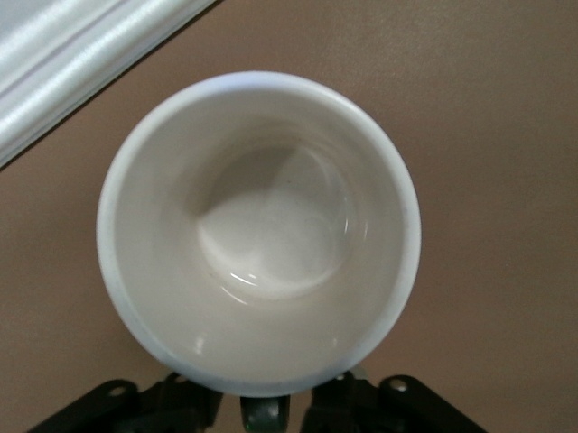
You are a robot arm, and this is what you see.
The Euclidean distance from the gripper fingertips to the dark handle located at (267, 411) is 0.056 meters.
